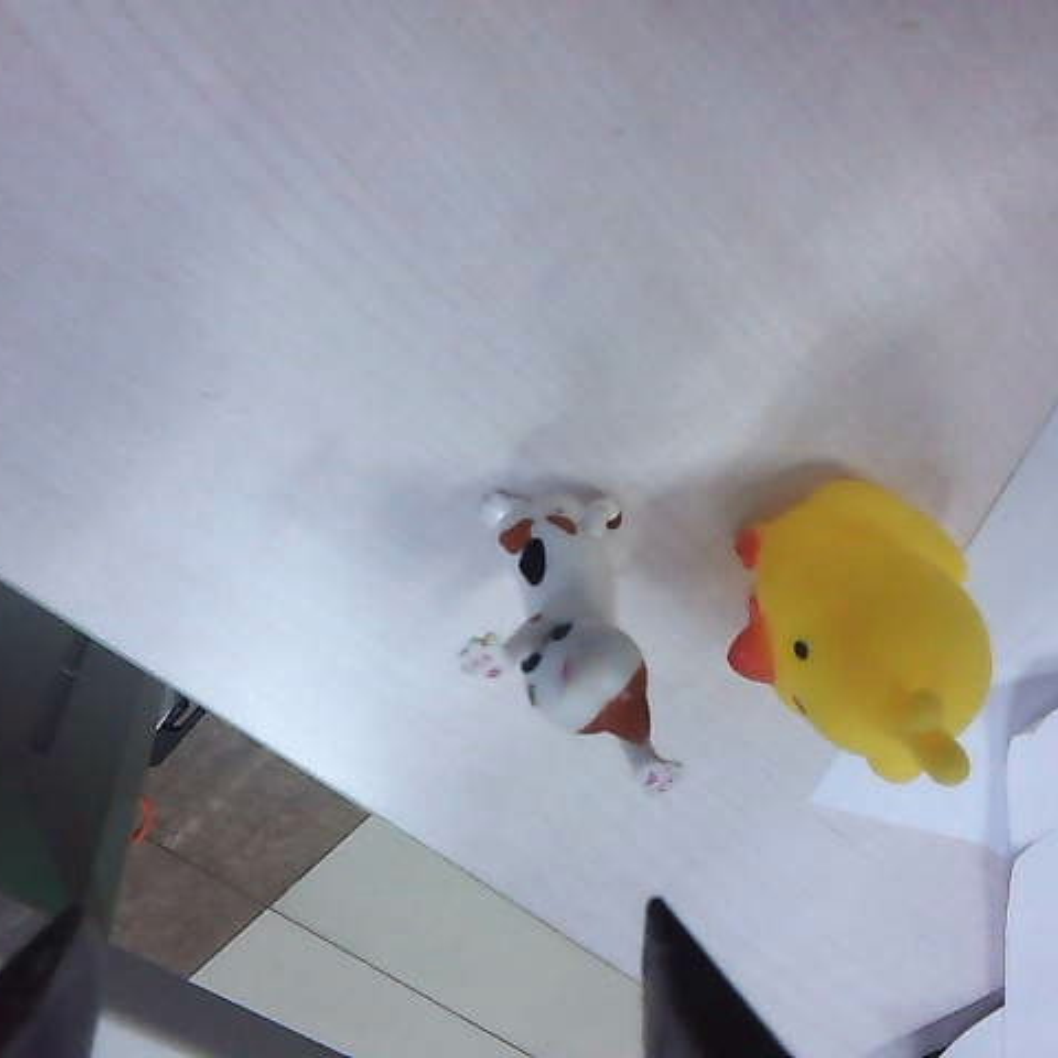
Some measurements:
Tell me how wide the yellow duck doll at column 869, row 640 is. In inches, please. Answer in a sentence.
For the yellow duck doll at column 869, row 640, the width is 2.1 in.
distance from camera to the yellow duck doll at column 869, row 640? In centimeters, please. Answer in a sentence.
In camera coordinates, the yellow duck doll at column 869, row 640 has a depth of 16.3 cm.
